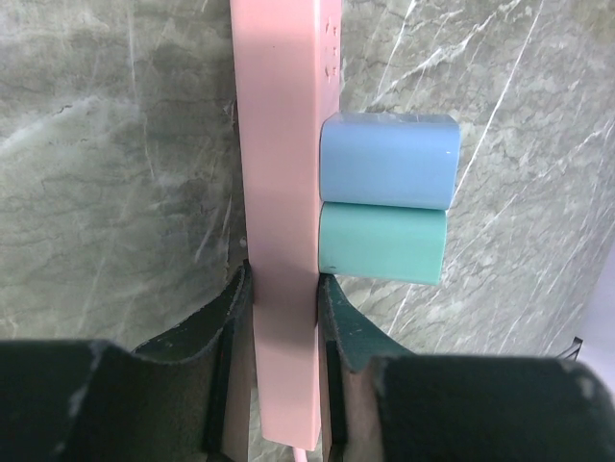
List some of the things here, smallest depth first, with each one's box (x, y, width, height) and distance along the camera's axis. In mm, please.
1. blue cylinder: [320, 114, 140, 96], 114 mm
2. teal green cylinder: [319, 203, 128, 82], 124 mm

